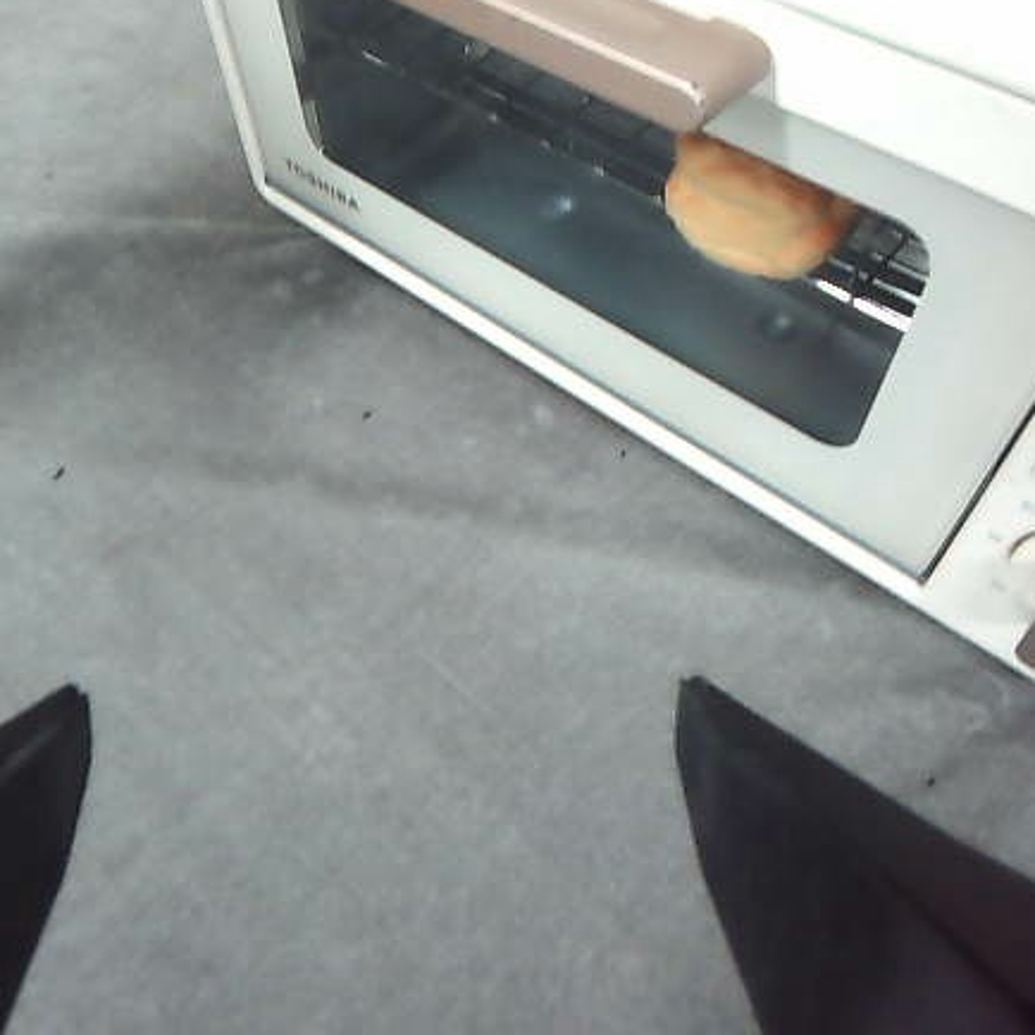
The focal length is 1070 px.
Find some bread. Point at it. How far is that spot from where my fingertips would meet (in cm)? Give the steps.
Where the fingertips would meet: pixel (390, 717), depth ≈ 12.3 cm
Bread: pixel (740, 211), depth ≈ 30.1 cm
Forward = object depth - fingertip depth = 30.1 - 12.3 = 17.8 cm
Right of the fingertips ≈ 9.9 cm
Down from the fingertips ≈ -9.9 cm
Total distance = √(forward² + right² + down²) = √(17.8² + 9.9² + (-9.9)²) = 22.6 cm
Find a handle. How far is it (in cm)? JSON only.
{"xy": [673, 67], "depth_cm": 22.3}
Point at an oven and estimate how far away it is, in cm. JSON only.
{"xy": [804, 249], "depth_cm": 29.8}
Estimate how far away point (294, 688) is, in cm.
36.3
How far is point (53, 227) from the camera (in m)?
0.50
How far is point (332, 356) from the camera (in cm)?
44.1
